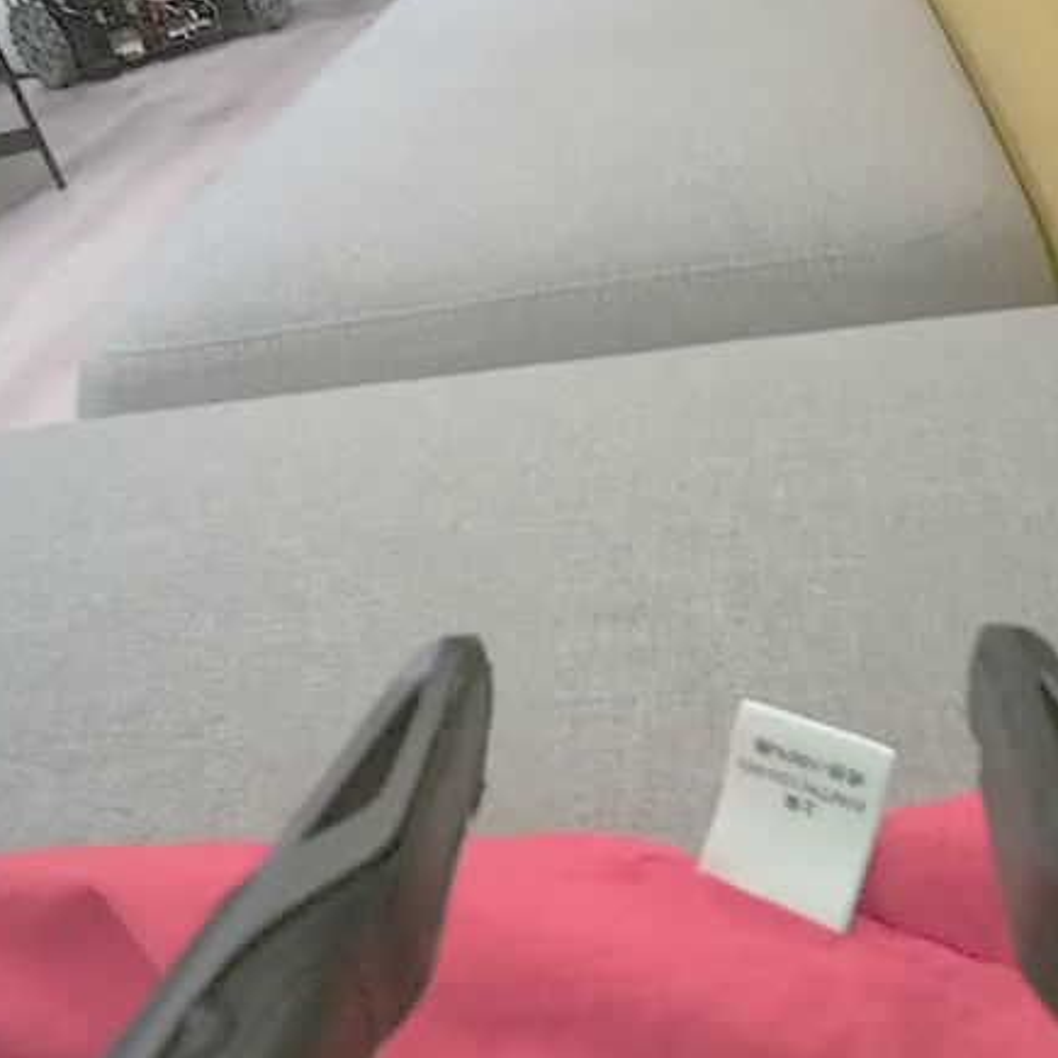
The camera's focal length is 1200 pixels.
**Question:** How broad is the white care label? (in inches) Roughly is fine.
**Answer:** 1

